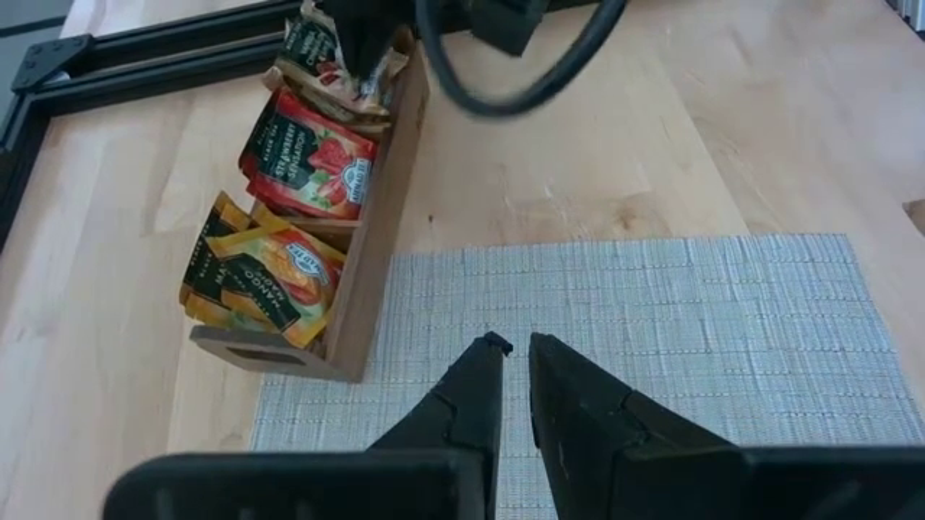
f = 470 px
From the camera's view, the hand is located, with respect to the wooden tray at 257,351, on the right.
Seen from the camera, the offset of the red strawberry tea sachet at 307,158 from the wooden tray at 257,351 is 0.5 in to the right, 4.3 in up and 1.5 in forward.
